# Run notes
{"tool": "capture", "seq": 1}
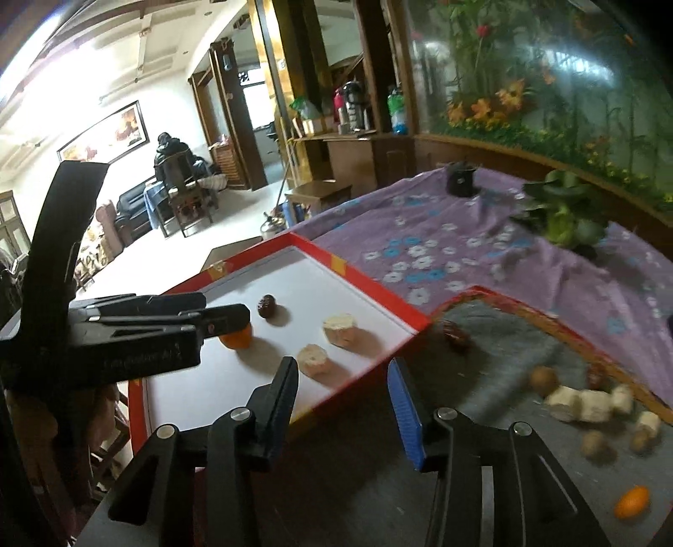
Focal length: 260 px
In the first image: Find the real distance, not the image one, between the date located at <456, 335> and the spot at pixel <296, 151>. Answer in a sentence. It's about 85.7 in.
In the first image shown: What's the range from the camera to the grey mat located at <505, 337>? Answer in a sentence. It's about 7.9 in away.
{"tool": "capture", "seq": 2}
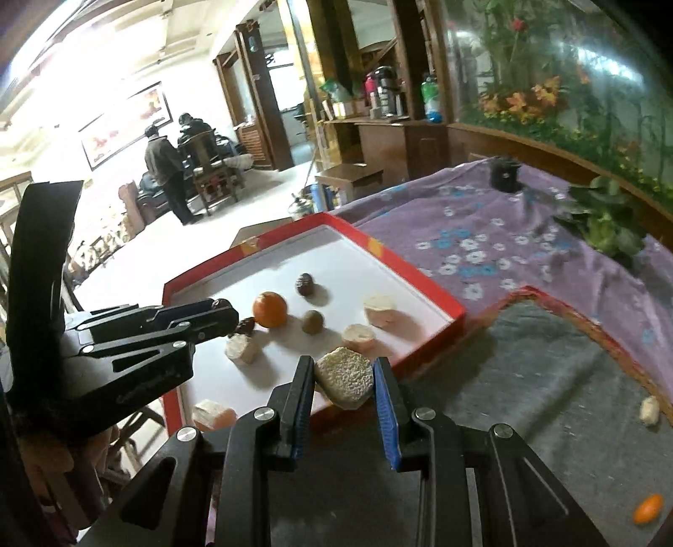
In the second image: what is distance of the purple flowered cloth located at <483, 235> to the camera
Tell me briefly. Roughly 12.3 in from the viewpoint.
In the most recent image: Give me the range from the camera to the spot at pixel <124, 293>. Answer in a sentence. Its depth is about 74.9 in.
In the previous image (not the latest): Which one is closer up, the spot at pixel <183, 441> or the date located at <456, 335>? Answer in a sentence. The closer one is the spot at pixel <183, 441>.
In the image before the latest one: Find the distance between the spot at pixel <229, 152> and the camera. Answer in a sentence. It's about 128.7 in away.
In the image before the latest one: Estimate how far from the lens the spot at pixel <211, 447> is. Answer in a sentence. Its depth is about 2.3 in.
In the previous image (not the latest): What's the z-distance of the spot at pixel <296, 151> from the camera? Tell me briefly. 75.1 in.
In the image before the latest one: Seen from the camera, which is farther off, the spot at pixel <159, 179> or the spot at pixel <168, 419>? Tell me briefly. Looks like the spot at pixel <159, 179>.
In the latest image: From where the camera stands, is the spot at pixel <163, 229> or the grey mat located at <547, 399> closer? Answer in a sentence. The closer one is the grey mat located at <547, 399>.
